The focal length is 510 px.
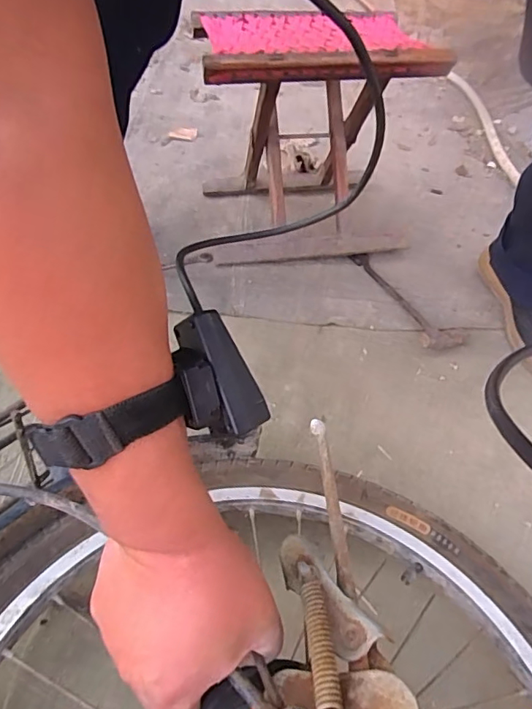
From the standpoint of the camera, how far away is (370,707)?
0.27 m

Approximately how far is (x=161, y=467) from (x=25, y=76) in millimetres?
167

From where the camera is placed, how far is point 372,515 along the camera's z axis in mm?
447

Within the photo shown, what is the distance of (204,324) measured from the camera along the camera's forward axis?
0.27m

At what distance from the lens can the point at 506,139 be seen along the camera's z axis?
116.7 centimetres

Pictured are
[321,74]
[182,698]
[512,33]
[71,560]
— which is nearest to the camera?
[182,698]

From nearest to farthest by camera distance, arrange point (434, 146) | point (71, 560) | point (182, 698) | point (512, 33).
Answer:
point (182, 698), point (71, 560), point (434, 146), point (512, 33)

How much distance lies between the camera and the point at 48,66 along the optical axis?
173 mm

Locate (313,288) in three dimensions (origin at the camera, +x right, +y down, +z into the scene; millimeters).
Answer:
(72, -101, 773)

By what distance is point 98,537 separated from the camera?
40.1 cm

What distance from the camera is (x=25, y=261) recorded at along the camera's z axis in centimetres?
18.7

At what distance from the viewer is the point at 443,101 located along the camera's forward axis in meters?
1.35

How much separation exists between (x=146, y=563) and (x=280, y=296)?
52.6cm

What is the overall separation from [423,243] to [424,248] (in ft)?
0.04

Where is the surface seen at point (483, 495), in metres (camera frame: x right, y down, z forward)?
(0.230, 0.149, 0.537)

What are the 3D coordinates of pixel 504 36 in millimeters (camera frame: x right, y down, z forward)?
(730, -971, 1553)

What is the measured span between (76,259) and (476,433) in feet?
1.75

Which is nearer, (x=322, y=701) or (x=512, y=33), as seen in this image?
(x=322, y=701)

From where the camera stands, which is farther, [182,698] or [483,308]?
[483,308]

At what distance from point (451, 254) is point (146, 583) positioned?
78.8 cm

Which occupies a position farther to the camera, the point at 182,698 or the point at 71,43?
the point at 182,698

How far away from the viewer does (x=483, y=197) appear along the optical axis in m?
1.01

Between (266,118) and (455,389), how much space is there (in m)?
0.46
